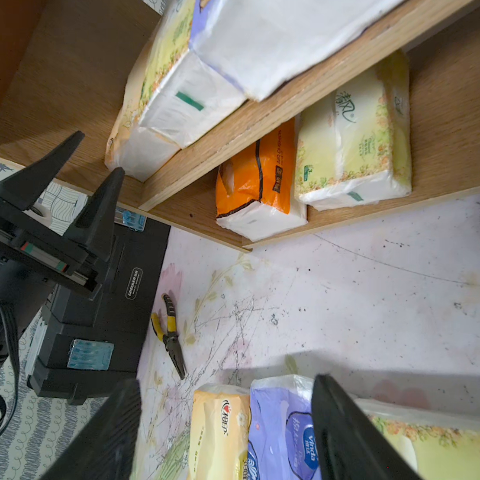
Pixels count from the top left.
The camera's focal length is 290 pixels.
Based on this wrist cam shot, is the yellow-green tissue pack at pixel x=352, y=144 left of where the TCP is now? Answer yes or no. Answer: No.
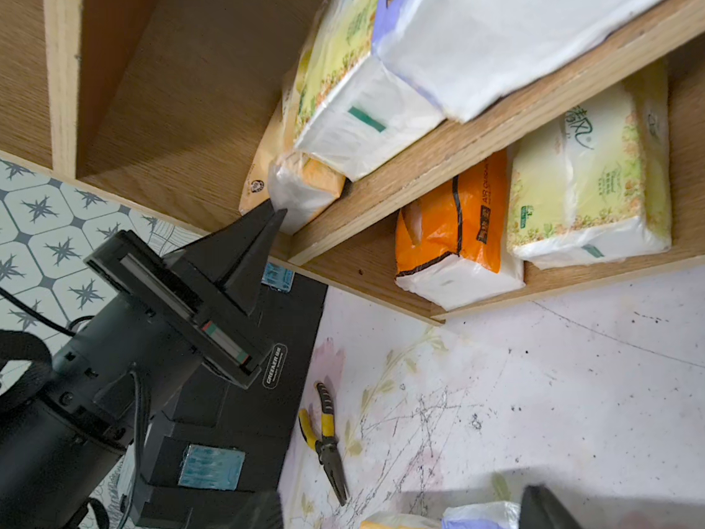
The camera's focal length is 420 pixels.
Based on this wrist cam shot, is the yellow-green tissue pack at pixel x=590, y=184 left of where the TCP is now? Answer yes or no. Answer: No.
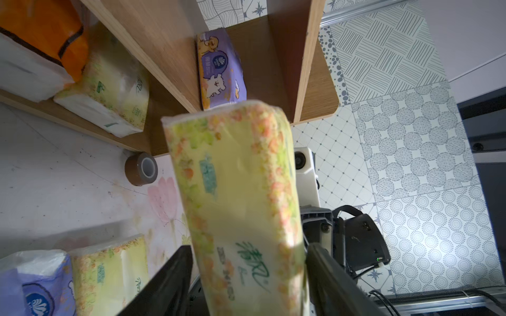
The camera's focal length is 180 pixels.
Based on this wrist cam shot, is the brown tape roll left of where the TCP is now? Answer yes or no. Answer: Yes.
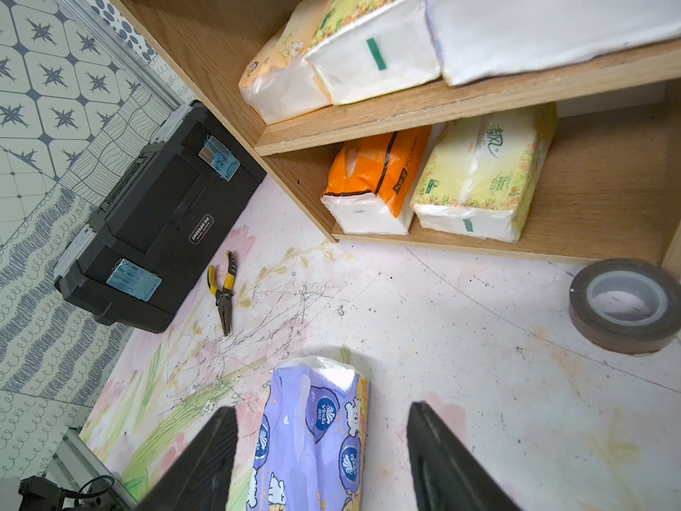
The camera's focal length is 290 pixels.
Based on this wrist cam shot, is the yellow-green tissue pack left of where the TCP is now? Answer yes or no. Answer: No.
